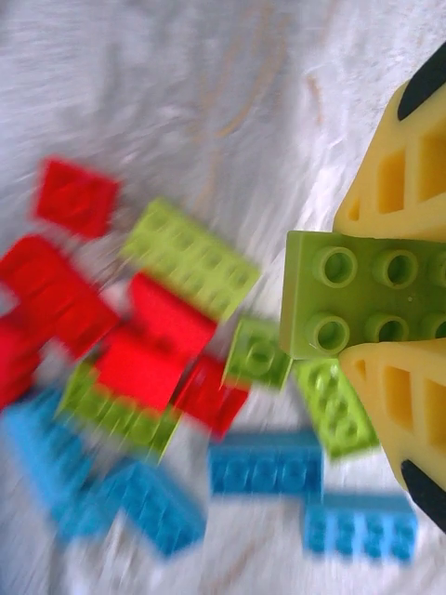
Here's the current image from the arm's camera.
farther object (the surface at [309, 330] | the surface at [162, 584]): the surface at [162, 584]
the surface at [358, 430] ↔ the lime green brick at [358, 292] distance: 14 cm
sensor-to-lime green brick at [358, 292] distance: 9 cm
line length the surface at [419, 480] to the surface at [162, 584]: 27 cm
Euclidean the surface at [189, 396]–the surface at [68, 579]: 19 cm
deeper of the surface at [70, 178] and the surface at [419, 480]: the surface at [70, 178]
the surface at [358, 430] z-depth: 20 cm
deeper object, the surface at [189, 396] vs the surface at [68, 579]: the surface at [68, 579]
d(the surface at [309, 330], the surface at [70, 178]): 14 cm
